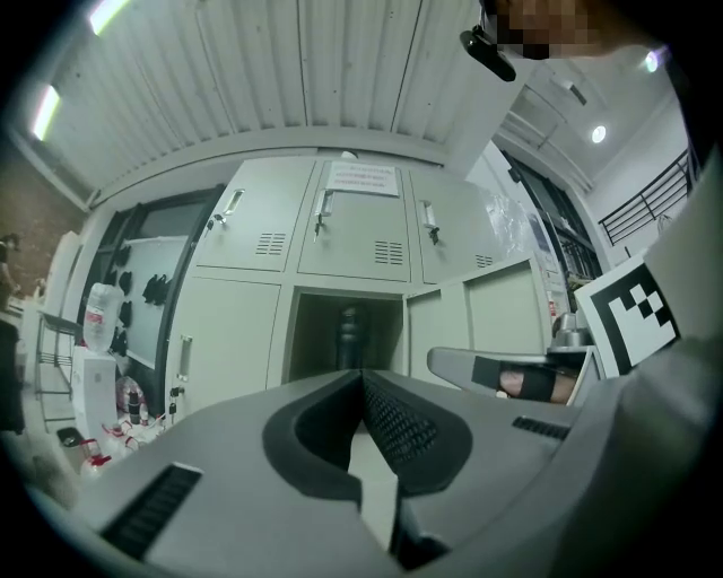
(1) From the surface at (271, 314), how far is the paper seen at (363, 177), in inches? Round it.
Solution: About 19 inches.
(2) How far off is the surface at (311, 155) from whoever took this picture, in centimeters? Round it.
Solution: About 121 centimeters.
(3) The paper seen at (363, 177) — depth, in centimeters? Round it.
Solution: About 50 centimeters.
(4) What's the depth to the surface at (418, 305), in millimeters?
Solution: About 359 millimeters.
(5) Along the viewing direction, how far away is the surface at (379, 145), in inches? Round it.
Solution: About 47 inches.
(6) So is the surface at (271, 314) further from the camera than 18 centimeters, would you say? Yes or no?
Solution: Yes.
